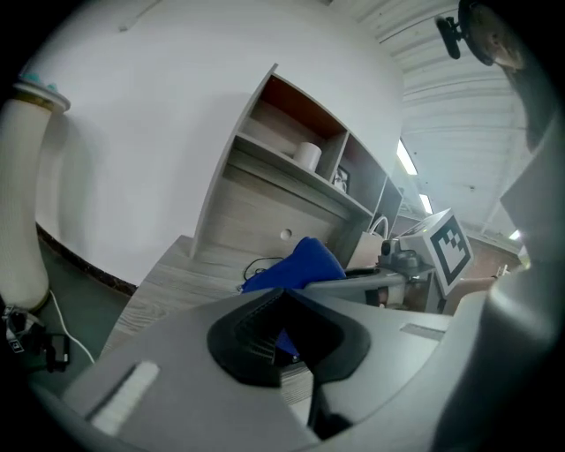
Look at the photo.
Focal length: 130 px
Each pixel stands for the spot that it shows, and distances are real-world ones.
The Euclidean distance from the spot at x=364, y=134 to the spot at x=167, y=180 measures 97.1 cm.
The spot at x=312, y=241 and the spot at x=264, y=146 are 26.8 cm apart.
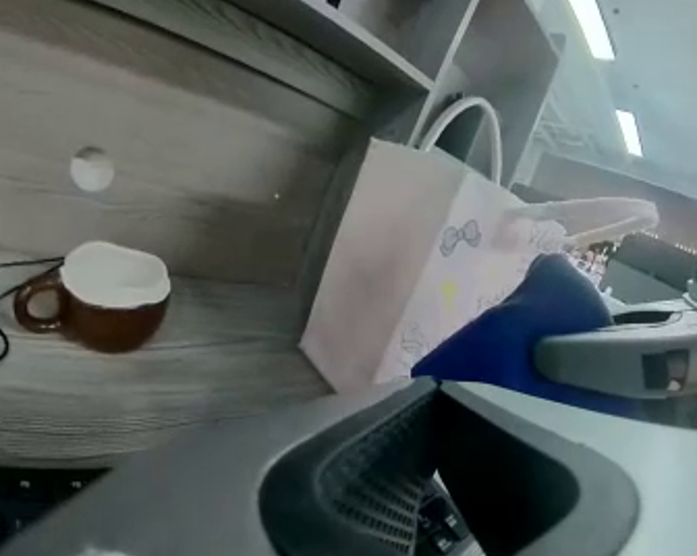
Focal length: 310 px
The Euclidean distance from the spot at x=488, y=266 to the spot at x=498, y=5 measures 42.2 cm.
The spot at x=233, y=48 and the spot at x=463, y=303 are 37.3 cm apart.
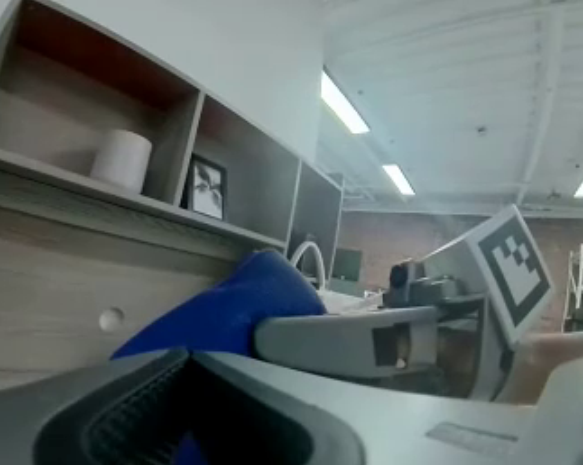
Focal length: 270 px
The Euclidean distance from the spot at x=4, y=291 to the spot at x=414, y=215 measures 609.3 cm.
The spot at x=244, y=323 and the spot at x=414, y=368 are 9.8 cm apart.
